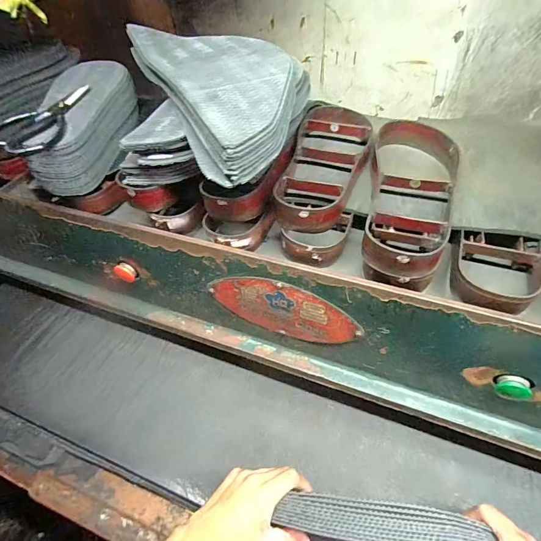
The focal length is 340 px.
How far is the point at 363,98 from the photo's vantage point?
1.419 m

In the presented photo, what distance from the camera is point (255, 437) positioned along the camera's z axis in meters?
0.591

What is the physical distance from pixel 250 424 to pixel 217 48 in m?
0.600

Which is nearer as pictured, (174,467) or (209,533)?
(209,533)

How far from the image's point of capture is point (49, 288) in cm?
74.8

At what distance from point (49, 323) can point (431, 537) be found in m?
0.789

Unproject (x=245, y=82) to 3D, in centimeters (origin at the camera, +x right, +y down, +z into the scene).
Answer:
(-3.0, -22.2, 40.0)

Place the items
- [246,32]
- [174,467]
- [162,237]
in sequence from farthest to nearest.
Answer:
[246,32], [174,467], [162,237]

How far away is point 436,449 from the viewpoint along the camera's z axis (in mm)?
562

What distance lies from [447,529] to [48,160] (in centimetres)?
66.8

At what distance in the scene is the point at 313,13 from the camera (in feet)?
4.132

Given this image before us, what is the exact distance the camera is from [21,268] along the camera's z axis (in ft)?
2.419

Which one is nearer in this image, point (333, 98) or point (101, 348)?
point (101, 348)

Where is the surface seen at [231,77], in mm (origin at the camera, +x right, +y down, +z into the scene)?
(-46, -230, 407)

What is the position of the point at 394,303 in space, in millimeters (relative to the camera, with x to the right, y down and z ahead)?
(148, 40, 408)

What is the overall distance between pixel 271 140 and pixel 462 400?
0.441 meters

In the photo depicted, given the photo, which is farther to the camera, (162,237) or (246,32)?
(246,32)

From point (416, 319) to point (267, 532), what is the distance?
30.6 cm

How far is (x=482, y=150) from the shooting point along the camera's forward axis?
0.543 metres

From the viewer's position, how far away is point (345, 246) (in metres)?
0.467

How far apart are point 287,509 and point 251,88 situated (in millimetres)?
485

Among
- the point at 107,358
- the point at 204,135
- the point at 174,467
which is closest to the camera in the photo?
the point at 204,135

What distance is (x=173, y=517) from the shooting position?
563mm
